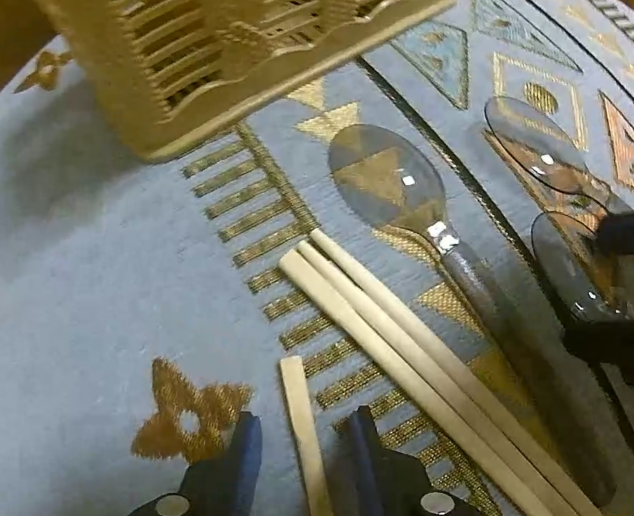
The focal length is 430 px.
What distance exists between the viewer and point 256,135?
163 millimetres

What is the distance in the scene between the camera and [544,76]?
179 mm

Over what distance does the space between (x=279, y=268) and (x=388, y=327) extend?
1.60 inches

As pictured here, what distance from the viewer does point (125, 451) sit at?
4.74 inches

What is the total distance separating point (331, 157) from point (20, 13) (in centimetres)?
22.3

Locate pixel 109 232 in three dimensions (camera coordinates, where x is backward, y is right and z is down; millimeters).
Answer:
(-150, -78, -12)

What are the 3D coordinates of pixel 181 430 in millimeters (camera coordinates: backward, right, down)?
(-123, -43, 54)

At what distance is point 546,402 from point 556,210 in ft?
0.243

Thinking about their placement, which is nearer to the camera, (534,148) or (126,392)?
(126,392)

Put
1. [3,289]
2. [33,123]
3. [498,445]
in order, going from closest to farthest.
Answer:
[498,445]
[3,289]
[33,123]

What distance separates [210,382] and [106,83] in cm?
10.4

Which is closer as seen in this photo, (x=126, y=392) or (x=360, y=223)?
(x=126, y=392)

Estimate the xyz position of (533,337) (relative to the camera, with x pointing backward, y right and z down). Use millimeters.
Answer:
(-133, 74, 25)

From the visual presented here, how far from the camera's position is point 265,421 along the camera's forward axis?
12.4cm

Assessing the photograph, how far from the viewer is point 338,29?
16.0 centimetres

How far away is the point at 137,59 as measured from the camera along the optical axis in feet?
0.383

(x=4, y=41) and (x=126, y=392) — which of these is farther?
(x=4, y=41)

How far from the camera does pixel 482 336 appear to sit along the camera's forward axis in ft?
0.437

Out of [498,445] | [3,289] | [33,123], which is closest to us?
[498,445]

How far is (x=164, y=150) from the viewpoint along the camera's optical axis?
0.516 feet

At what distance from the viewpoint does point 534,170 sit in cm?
15.8

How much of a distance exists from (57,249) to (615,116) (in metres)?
0.263

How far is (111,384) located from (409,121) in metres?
0.148
